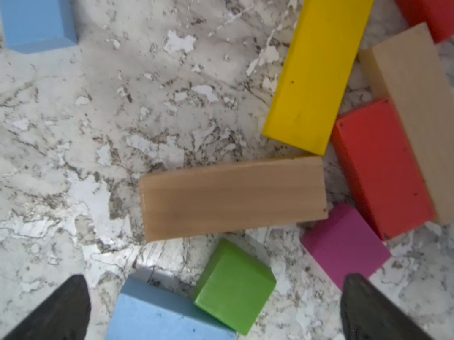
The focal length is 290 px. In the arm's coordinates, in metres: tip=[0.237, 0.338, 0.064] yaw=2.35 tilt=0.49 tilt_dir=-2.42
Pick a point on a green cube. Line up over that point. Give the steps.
Green cube: at (234, 286)
Going straight down, the gripper lands at: (205, 235)
Offset right in the picture ≈ 0.014 m
Offset up in the picture ≈ -0.018 m
Picture right, in the arm's axes = (cos(yaw), sin(yaw)) = (cos(2.35), sin(2.35)) = (-0.703, 0.711)
Picture up, in the arm's axes = (-sin(yaw), cos(yaw)) = (-0.711, -0.703)
Move = offset right × picture right + offset up × picture up = 0.014 × (-0.703, 0.711) + (-0.018) × (-0.711, -0.703) = (0.003, 0.023) m
Target = tip + move = (0.237, 0.338) + (0.003, 0.023) = (0.240, 0.361) m
Length of the move = √(0.003² + 0.023²) = 0.023 m
Lined up before moving (within 0.02 m)? 0.023 ≥ 0.02, so no
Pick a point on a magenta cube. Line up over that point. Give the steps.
Magenta cube: at (344, 244)
Going straight down, the gripper lands at: (205, 235)
Offset right in the picture ≈ 0.067 m
Offset up in the picture ≈ 0.001 m
Picture right, in the arm's axes = (cos(yaw), sin(yaw)) = (cos(2.35), sin(2.35)) = (-0.703, 0.711)
Picture up, in the arm's axes = (-sin(yaw), cos(yaw)) = (-0.711, -0.703)
Move = offset right × picture right + offset up × picture up = 0.067 × (-0.703, 0.711) + 0.001 × (-0.711, -0.703) = (-0.048, 0.047) m
Target = tip + move = (0.237, 0.338) + (-0.048, 0.047) = (0.189, 0.385) m
Length of the move = √((-0.048)² + 0.047²) = 0.067 m
Lined up before moving (within 0.02 m)? 0.067 ≥ 0.02, so no
